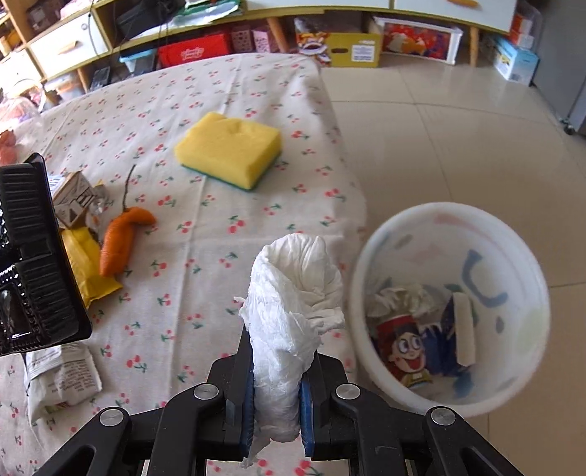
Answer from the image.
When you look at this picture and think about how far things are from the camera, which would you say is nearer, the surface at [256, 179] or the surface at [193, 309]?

the surface at [193, 309]

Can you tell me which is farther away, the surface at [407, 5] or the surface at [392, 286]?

the surface at [407, 5]

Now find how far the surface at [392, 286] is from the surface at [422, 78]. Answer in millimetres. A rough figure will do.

868 mm

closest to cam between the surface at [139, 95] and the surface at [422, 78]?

the surface at [139, 95]

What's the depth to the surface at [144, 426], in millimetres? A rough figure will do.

61 mm

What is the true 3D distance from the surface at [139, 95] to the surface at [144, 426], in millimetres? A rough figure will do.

449 mm

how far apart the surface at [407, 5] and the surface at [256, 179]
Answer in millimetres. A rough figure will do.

980 mm

